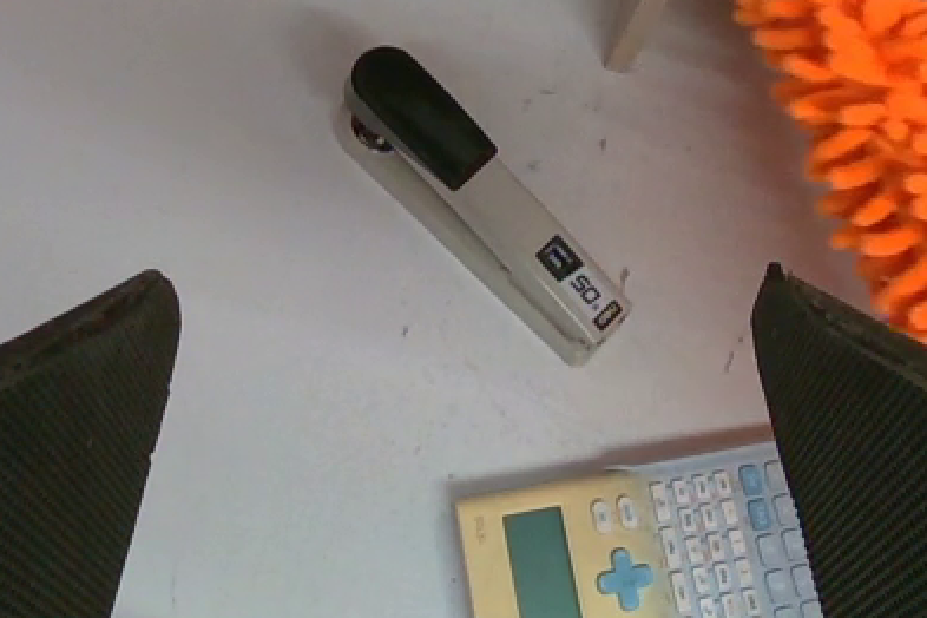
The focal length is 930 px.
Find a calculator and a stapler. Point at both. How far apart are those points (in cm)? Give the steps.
Calculator: pixel (649, 576), depth ≈ 34.4 cm
Stapler: pixel (404, 128), depth ≈ 35.7 cm
Gap across the image ≈ 19.1 cm
Depth gap = 35.7 - 34.4 = 1.3 cm
Straight-line distance = sqrt(gap across the image^2 + depth gap^2) = sqrt(19.1^2 + 1.3^2) = 19.1 cm
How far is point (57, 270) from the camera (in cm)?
37.6
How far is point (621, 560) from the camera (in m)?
0.34
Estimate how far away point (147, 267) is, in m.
0.38
